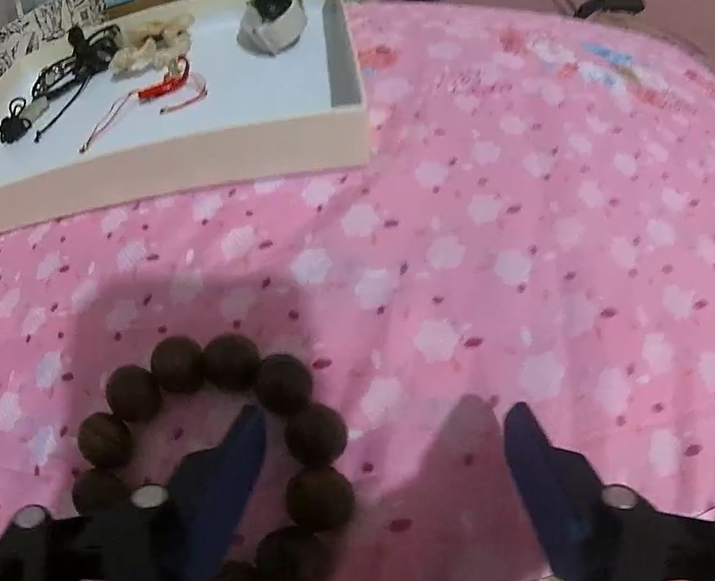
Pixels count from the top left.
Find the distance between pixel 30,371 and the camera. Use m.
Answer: 0.146 m
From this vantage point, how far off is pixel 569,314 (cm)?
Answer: 14.6 cm
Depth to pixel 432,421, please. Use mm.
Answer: 131 mm
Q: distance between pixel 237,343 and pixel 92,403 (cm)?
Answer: 6.5 cm
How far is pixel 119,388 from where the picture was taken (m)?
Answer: 0.128 m
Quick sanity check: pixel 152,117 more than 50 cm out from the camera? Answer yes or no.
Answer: no
